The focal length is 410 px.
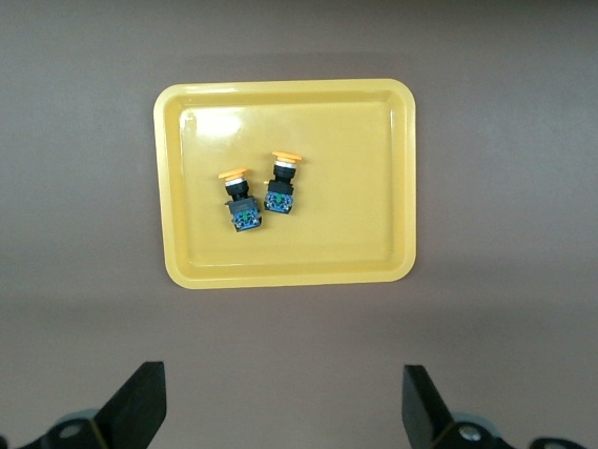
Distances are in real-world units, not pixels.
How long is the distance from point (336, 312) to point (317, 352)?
0.214 feet

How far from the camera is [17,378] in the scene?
0.595m

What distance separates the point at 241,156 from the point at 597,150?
1.625 ft

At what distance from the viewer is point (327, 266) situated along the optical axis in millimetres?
566

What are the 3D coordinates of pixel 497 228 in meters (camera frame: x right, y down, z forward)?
(0.281, 0.006, 0.562)

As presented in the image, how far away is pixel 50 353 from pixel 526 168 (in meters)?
0.722

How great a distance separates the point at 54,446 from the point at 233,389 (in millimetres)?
526

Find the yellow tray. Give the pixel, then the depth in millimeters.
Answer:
(333,236), 567 millimeters

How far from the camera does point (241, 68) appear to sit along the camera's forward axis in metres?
0.541

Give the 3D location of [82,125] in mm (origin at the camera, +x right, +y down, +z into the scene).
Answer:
(-289, -132, 552)

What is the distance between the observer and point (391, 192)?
1.832 ft

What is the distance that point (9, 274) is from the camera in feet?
1.895

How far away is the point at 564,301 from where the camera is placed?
1.880 feet

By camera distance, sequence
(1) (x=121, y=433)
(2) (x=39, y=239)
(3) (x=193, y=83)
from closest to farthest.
(1) (x=121, y=433) → (3) (x=193, y=83) → (2) (x=39, y=239)

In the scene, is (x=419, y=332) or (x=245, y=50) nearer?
(x=245, y=50)

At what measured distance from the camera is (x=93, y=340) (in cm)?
58.8

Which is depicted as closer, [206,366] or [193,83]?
[193,83]

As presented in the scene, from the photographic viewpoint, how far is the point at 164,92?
1.704 feet
